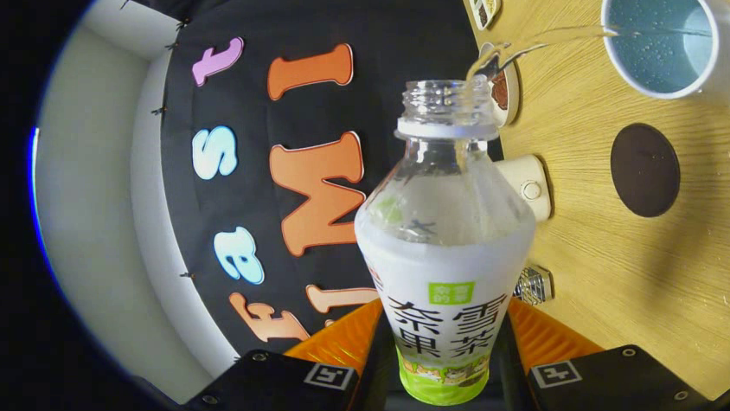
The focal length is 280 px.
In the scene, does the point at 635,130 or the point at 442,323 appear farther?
the point at 635,130

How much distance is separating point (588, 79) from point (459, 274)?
11.66 inches

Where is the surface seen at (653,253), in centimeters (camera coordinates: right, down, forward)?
(26.2, 6.6, 16.0)

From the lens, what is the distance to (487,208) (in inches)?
2.92

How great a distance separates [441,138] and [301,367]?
0.097 m

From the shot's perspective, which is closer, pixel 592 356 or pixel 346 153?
pixel 592 356

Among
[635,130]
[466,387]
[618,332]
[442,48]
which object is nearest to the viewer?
[466,387]

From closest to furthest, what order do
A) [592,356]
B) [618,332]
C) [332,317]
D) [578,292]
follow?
[592,356]
[618,332]
[578,292]
[332,317]

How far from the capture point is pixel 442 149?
0.253ft

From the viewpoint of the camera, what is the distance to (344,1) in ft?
2.278

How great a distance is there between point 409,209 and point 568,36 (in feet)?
1.073

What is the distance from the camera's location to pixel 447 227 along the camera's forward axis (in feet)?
0.241

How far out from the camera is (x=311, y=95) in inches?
29.79

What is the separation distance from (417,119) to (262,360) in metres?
0.107

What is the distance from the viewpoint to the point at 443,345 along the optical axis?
0.097 metres

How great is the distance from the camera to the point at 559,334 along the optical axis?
84mm

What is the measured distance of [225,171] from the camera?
2.793 feet

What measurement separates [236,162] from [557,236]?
34.54 inches

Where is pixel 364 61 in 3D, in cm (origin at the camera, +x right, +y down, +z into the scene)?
(-2.6, -45.7, 70.9)

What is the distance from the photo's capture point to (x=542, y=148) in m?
0.354

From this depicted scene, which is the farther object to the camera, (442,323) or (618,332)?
(618,332)

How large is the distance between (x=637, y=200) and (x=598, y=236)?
0.091 m

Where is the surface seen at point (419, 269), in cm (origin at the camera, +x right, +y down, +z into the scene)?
(1.4, 2.0, 7.5)
